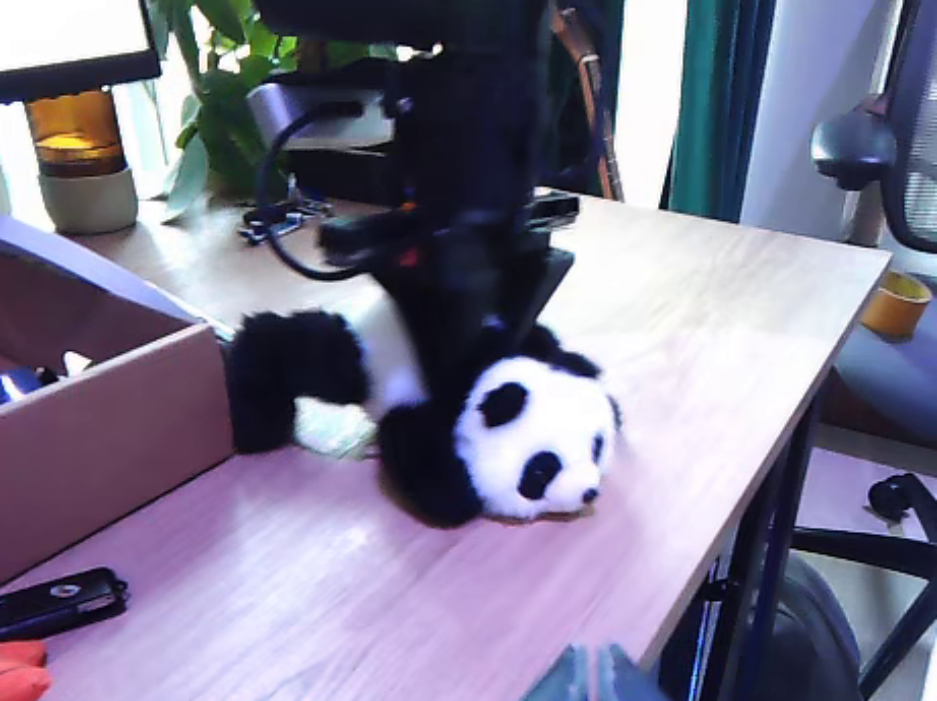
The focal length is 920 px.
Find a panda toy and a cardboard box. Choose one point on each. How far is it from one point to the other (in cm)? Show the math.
Panda toy: at (509, 437), depth: about 39.0 cm
Cardboard box: at (25, 478), depth: about 34.1 cm
Gap in the image plane: about 17.6 cm
Depth gap = 39.0 - 34.1 = 4.9 cm
Distance = sqrt(gap in the image plane^2 + depth gap^2) = sqrt(17.6^2 + 4.9^2) = 18.3 cm
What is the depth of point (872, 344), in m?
1.15
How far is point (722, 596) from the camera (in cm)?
59.9
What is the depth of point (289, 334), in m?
0.42
